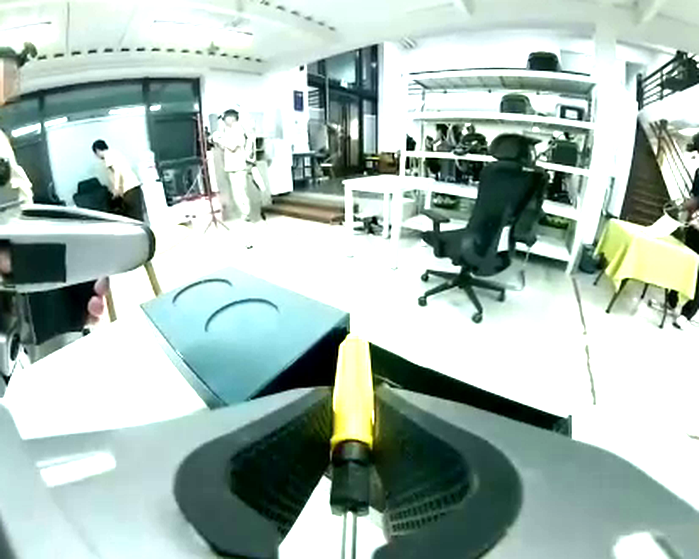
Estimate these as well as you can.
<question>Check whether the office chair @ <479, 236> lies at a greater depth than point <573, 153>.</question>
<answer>no</answer>
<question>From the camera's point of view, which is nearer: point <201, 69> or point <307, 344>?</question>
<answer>It's point <307, 344>.</answer>
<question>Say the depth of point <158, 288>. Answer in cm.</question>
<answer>Looks like 108 centimetres.</answer>
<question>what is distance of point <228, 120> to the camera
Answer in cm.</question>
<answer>That's 347 centimetres.</answer>
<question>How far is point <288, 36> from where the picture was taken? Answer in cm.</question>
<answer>304 centimetres, roughly.</answer>
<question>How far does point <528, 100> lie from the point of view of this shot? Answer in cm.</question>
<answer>Around 188 centimetres.</answer>
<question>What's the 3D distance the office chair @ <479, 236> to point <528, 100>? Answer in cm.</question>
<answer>Best guess: 185 centimetres.</answer>
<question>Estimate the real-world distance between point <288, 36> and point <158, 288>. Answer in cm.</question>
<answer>About 435 centimetres.</answer>
